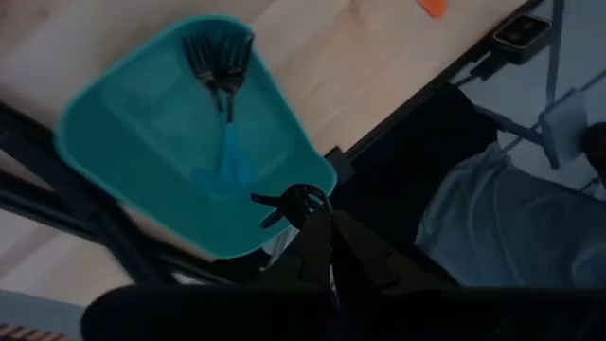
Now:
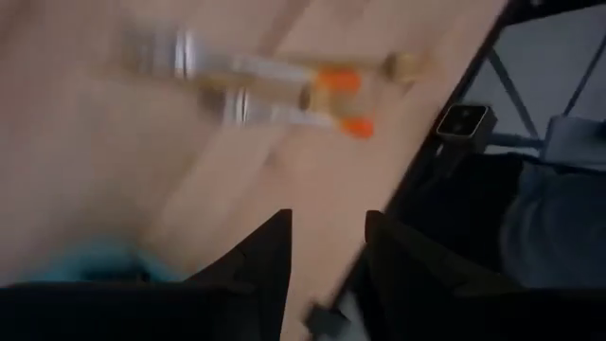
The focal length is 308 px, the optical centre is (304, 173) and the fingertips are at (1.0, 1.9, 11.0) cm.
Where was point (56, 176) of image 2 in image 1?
out of view
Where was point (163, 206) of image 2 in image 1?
[252, 20]
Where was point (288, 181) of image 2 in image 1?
[359, 34]
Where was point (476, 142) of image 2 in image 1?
[524, 54]
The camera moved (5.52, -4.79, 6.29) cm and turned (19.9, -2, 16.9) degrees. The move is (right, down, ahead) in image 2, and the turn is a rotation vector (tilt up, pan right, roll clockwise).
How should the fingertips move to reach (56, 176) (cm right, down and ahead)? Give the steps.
Same point in image 1: out of view, so can't triangulate
Depth by eye: about 19.8 cm
Right of the camera: about -16.2 cm
Down from the camera: about 0.2 cm
From the fingertips = (right, down, depth) - fingertips = (-16.2, 0.2, 19.8) - (1.0, 1.9, 11.0) = (-17.2, -1.7, 8.8) cm
Between the fingers? no
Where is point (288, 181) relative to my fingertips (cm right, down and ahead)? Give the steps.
Same point in image 1: (359, 34)
Lens distortion: small
With the camera's turn undone = (359, 34) rotated by (-19.9, 2, -16.9) degrees = (340, 137)
Parallax in x = 340 - 288 = 52 px
Pixels from centre = 340 - 304 = 36 px
Depth = (focal length * move right - pixels from centre * move ahead) / parallax = (308 * 5.52 - 36 * 6.29) / 52 = (1700.16 - 226.44) / 52 = 1473.72 / 52 = 28.3 cm
Right of the camera = (x - centre x) * depth / focal length = (288 - 304) * 28.3 / 308 = -1.5 cm
Down from the camera = (y - centre y) * depth / focal length = (181 - 173) * 28.3 / 308 = 0.7 cm
From the fingertips = (right, down, depth) - fingertips = (-1.5, 0.7, 28.3) - (1.0, 1.9, 11.0) = (-2.5, -1.2, 17.3) cm
Between the fingers? no
